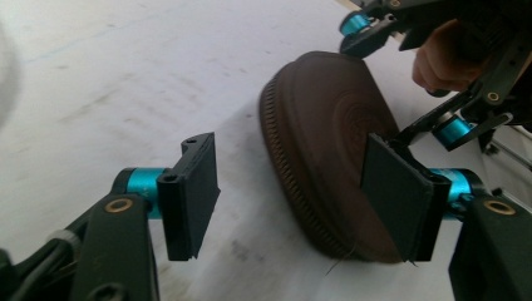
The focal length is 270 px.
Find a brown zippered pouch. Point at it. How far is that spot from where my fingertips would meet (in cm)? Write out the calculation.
Where the fingertips would meet: at (289, 168), depth ≈ 11.4 cm
Brown zippered pouch: at (324, 108), depth ≈ 12.4 cm
Ahead = object depth - fingertip depth = 12.4 - 11.4 = 1.0 cm
Right of the fingertips ≈ 1.7 cm
Down from the fingertips ≈ -2.6 cm
Distance = √(ahead² + right² + down²) = √(1.0² + 1.7² + (-2.6)²) = 3.3 cm
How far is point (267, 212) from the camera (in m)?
0.135
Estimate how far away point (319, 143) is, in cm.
11.5
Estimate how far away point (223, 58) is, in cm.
19.8
